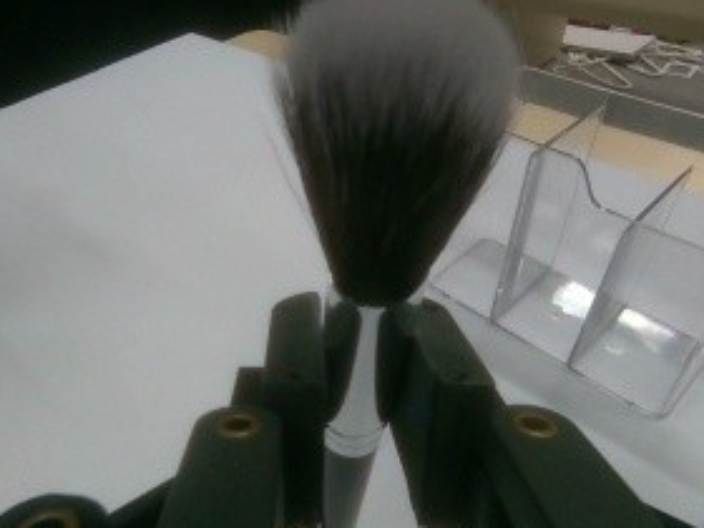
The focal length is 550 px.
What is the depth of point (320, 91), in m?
0.073
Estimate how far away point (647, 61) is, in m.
2.035
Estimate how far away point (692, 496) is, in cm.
20.6
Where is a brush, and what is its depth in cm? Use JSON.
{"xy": [398, 76], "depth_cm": 7.0}
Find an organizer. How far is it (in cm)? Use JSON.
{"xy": [612, 217], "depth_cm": 19.6}
